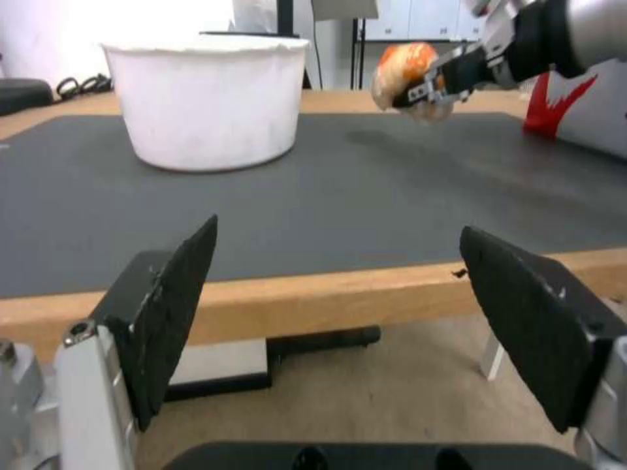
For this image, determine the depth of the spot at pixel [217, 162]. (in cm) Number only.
32.7

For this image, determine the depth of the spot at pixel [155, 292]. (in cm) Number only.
8.7

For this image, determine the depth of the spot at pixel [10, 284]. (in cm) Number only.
19.3

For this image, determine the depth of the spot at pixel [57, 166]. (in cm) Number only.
33.4

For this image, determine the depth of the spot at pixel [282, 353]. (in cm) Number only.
121.8

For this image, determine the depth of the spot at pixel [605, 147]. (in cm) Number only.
40.8

